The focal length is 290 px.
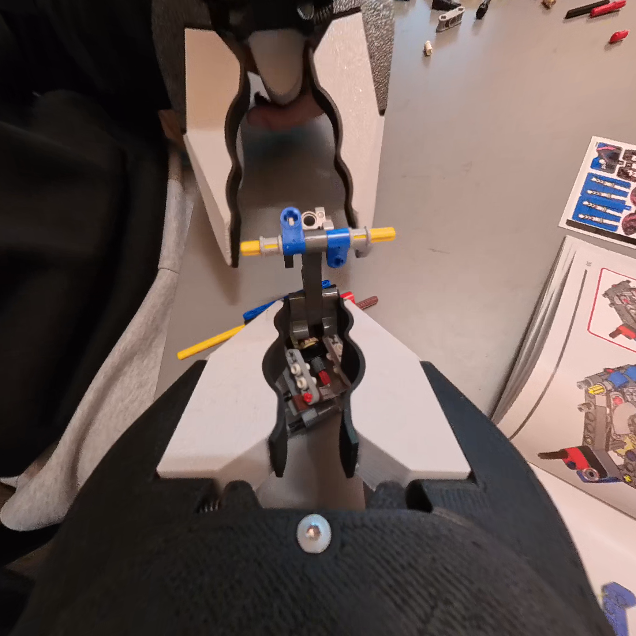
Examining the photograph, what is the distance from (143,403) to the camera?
240 mm

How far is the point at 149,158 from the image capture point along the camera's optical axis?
28.5 centimetres

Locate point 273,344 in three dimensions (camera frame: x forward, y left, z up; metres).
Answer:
(0.100, 0.015, -0.009)

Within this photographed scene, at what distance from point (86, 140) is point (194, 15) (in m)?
0.168

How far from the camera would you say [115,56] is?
235 millimetres

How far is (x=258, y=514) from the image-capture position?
5.1cm

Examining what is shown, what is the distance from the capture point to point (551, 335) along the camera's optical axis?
149mm

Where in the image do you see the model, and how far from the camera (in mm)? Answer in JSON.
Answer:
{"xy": [312, 357], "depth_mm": 148}

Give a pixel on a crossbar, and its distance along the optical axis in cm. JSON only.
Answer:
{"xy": [318, 239], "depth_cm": 10.8}

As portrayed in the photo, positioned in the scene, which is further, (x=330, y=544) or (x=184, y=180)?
(x=184, y=180)

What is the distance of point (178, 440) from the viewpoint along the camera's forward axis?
0.221 ft

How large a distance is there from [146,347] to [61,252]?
9.1 cm

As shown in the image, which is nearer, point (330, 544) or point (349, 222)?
point (330, 544)

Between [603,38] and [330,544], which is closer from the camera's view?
[330,544]

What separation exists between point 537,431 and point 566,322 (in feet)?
0.190

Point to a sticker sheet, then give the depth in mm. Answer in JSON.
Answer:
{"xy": [623, 194], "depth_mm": 192}

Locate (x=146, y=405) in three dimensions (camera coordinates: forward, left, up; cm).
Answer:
(24.0, 14.2, -7.3)

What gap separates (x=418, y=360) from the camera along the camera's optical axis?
96 millimetres

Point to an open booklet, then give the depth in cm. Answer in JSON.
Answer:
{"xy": [590, 376], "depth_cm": 13.9}

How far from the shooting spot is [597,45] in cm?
23.7

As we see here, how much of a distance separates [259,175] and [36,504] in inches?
12.09
